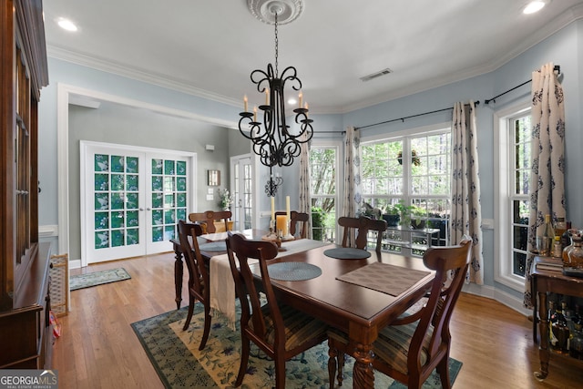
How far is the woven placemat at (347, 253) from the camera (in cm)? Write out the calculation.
Opposite edges: (323, 252), (370, 254)
Real size ≈ 37.9 cm
Size in the image = √((370 - 323)² + (254 - 252)²) = 47 px
Focal length ≈ 260 px
Depth = focal length × real size / size in the image = 260 × 37.9 / 47 = 209.7 cm
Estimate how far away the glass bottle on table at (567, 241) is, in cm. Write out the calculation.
Opposite edges: (568, 222), (565, 265)
Real size ≈ 34.9 cm
Size in the image = √((568 - 565)² + (265 - 222)²) = 43 px
Depth = focal length × real size / size in the image = 260 × 34.9 / 43 = 211.0 cm
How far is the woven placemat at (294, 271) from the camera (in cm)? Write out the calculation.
Opposite edges: (268, 272), (321, 270)
Real size ≈ 34.2 cm
Size in the image = √((321 - 268)² + (272 - 270)²) = 53 px
Depth = focal length × real size / size in the image = 260 × 34.2 / 53 = 167.8 cm
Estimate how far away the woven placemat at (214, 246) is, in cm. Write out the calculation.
Opposite edges: (199, 248), (225, 245)
Real size ≈ 24.5 cm
Size in the image = √((225 - 199)² + (248 - 245)²) = 26 px
Depth = focal length × real size / size in the image = 260 × 24.5 / 26 = 245.0 cm
